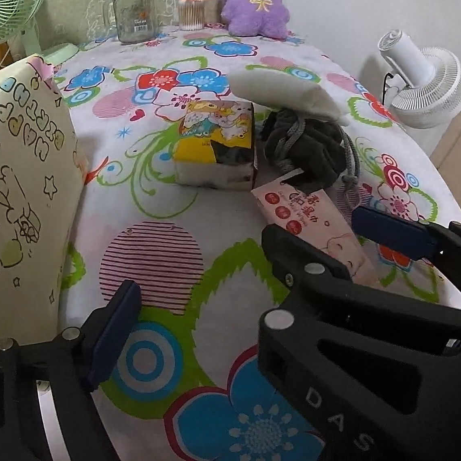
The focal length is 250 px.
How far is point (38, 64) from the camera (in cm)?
8.8
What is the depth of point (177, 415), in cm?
8.6
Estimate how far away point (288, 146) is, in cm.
14.6
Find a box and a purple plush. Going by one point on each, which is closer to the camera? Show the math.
Box: pixel (214, 153), depth ≈ 14.3 cm
Purple plush: pixel (250, 12), depth ≈ 34.4 cm
Depths: 14.3 < 34.4
Closer to the camera: box
